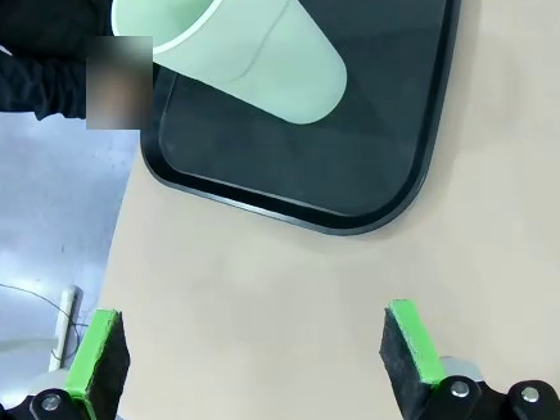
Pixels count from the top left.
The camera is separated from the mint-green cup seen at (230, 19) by 0.21 m.
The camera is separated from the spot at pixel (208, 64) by 0.23 m.
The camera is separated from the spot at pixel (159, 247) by 0.40 m.
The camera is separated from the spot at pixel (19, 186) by 2.05 m.
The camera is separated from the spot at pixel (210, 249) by 0.37 m.
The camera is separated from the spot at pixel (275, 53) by 0.25 m.
